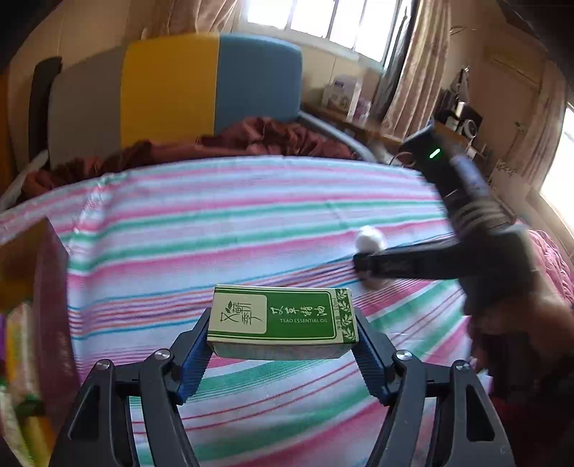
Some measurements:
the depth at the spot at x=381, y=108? It's about 1253 mm away.
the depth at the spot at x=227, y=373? It's about 132 mm away.
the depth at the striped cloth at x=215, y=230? It's about 231 mm away.
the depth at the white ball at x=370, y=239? It's about 220 mm away.
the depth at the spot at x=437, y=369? It's about 61 mm away.
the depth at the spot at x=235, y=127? It's about 489 mm away.
